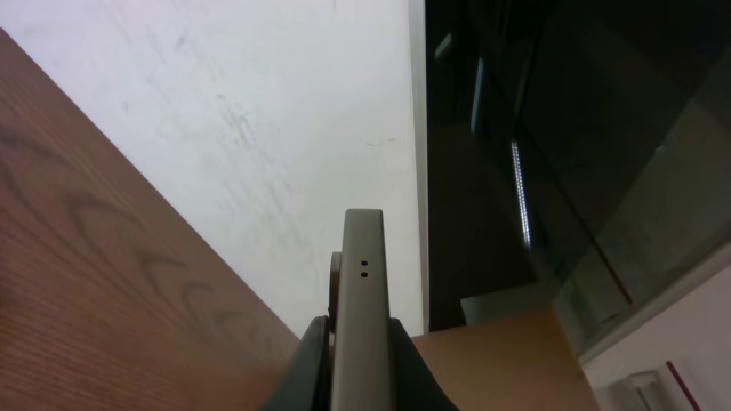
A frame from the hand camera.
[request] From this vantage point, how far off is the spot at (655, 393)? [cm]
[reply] Approx. 248.3 cm
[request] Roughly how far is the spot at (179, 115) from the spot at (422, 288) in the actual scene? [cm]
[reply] Approx. 68.3 cm
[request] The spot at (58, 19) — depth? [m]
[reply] Approx. 0.320 m
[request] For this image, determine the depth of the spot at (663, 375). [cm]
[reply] Approx. 239.6 cm
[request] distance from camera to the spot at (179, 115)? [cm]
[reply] Approx. 41.6 cm
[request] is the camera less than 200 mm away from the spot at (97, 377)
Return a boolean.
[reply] False
